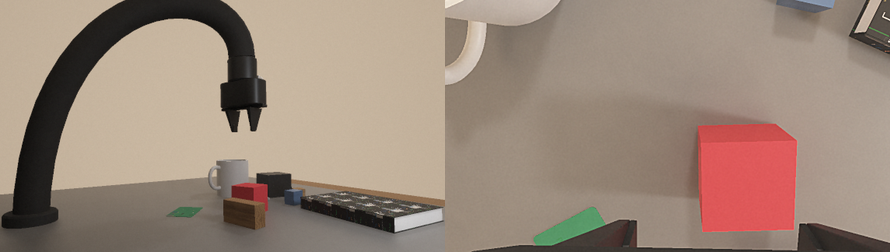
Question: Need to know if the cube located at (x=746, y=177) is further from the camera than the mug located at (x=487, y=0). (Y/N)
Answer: Y

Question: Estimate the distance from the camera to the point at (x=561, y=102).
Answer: 27.9 cm

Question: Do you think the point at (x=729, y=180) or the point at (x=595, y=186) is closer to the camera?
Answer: The point at (x=729, y=180)

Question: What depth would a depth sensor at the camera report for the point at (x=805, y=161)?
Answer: 28.0 cm

